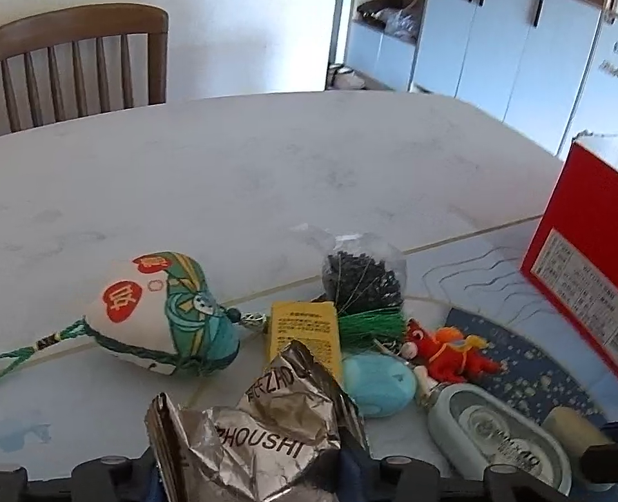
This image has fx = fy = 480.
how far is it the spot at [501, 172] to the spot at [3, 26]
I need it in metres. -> Approximately 0.903 m.
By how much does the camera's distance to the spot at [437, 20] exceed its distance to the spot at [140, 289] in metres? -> Approximately 2.115 m.
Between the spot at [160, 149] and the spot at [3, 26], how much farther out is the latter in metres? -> Approximately 0.344 m.
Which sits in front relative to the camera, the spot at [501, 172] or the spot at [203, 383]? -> The spot at [203, 383].
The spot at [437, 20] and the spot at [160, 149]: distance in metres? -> Approximately 2.391 m.
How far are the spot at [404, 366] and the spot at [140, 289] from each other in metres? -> Approximately 0.126 m.
